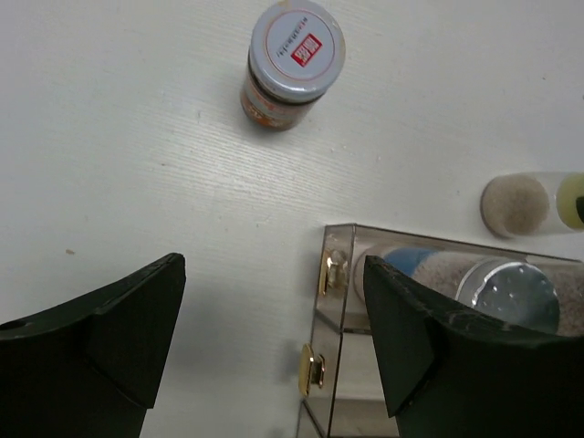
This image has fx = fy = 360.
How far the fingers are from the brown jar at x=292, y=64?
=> ~13.8 cm
